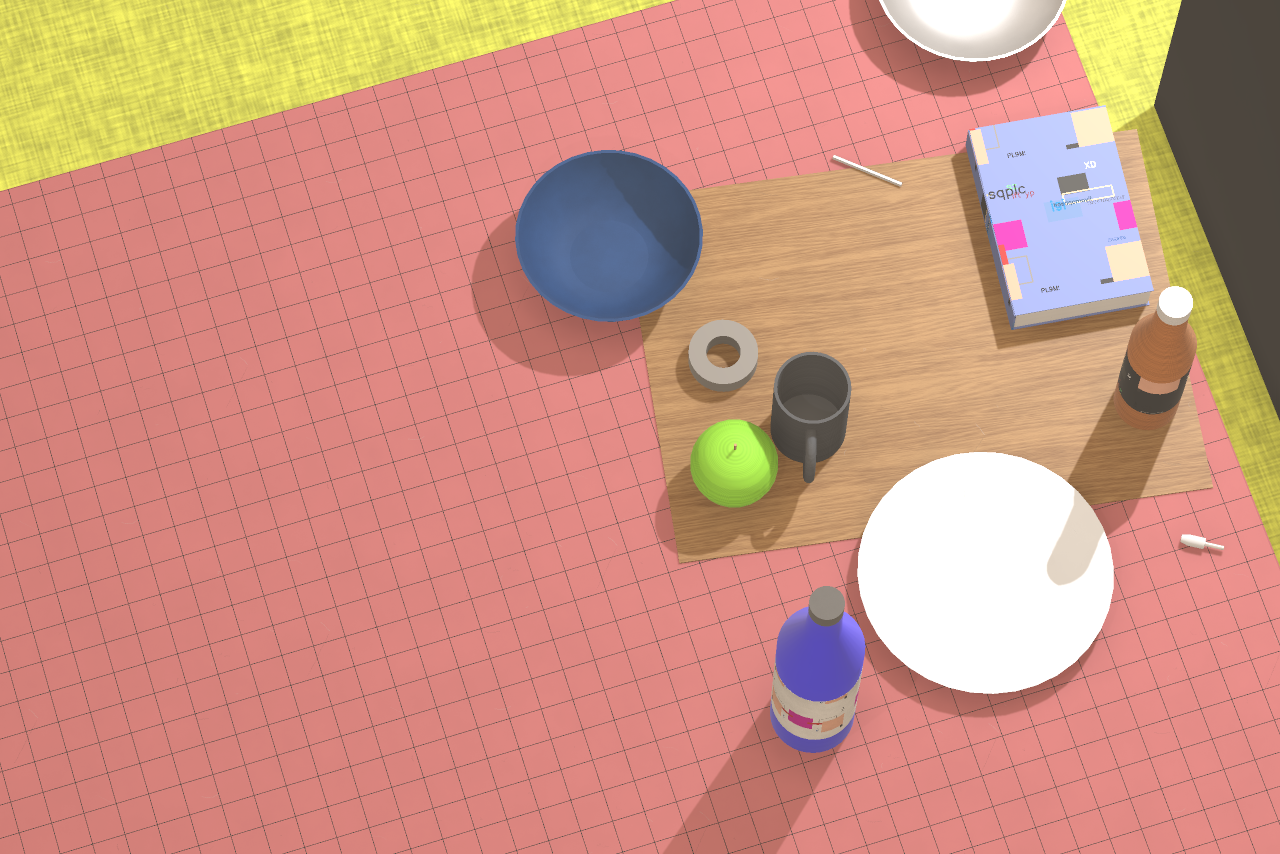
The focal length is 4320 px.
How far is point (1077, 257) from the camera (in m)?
4.002
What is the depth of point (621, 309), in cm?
400.2
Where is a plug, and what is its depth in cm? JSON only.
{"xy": [1198, 542], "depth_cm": 392.9}
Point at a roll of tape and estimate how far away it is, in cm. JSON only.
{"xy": [723, 336], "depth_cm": 399.1}
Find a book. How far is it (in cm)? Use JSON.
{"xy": [1058, 217], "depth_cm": 401.7}
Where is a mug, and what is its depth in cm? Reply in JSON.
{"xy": [810, 409], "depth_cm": 397.9}
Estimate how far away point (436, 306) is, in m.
4.021
